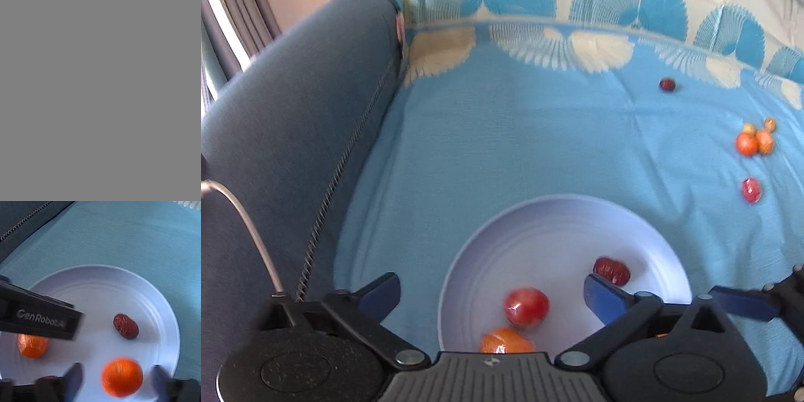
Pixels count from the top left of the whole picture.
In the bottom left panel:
the dark red date at (126, 326) maximum length: 3 cm.
width across the dark red date at (126, 326): 2 cm.
foreground pick, the tangerine at (122, 377) vs the dark red date at (126, 326): The tangerine.
far object the small wrapped orange fruit at (32, 346) vs the pale plate at (147, 289): The pale plate.
